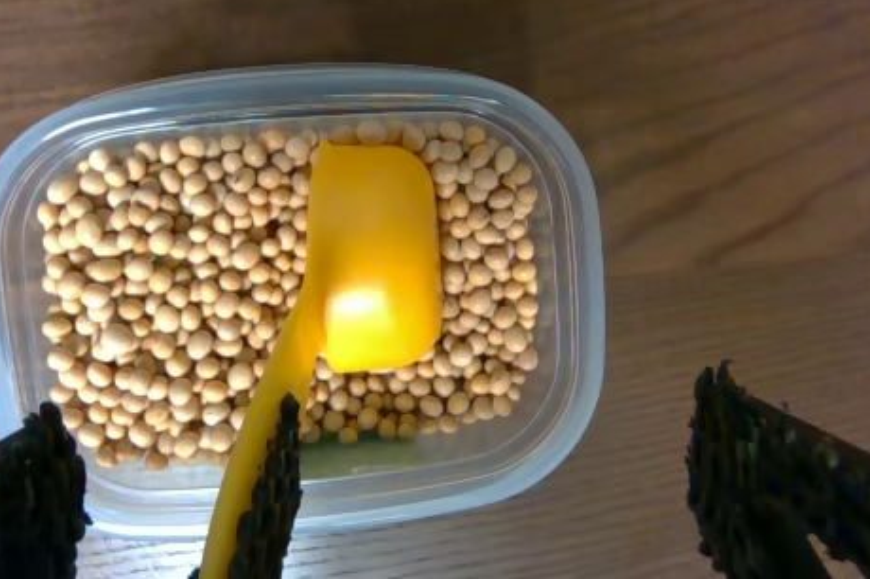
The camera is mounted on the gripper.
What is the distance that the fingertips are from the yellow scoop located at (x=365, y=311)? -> 6.1 cm.
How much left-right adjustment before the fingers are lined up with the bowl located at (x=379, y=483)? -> Right: 0.3 cm.
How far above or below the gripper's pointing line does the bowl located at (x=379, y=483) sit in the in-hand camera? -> Down: 6.1 cm.
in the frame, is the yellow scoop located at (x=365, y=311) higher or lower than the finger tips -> Higher.
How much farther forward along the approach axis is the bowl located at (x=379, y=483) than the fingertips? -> 5.3 cm.
